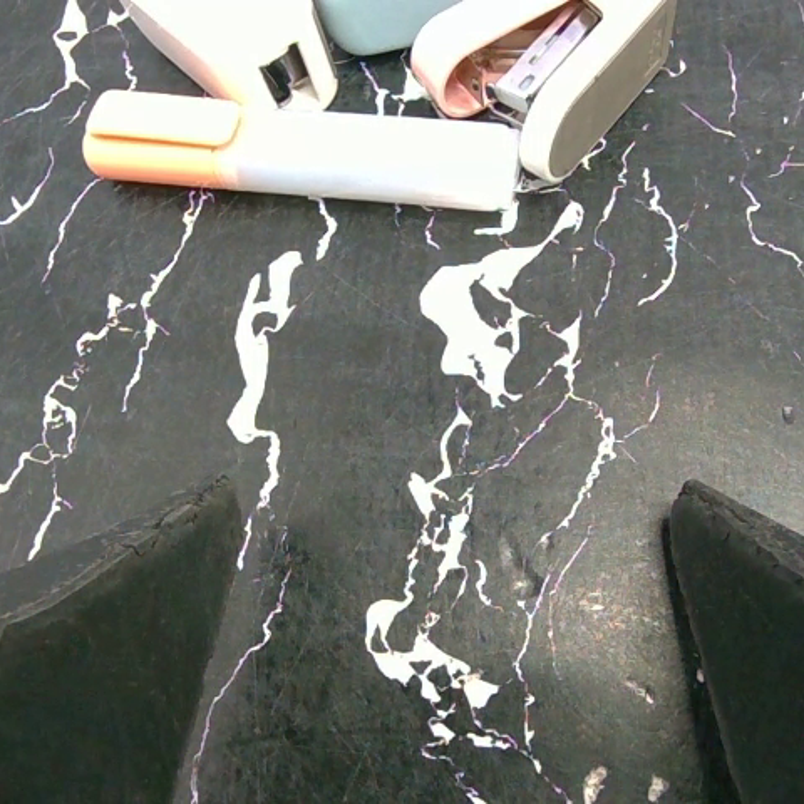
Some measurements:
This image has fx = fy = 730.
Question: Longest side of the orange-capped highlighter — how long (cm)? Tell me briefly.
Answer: The overall length of the orange-capped highlighter works out to 11.5 cm.

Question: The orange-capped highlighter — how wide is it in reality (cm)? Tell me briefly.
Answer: The real width of the orange-capped highlighter is roughly 2.1 cm.

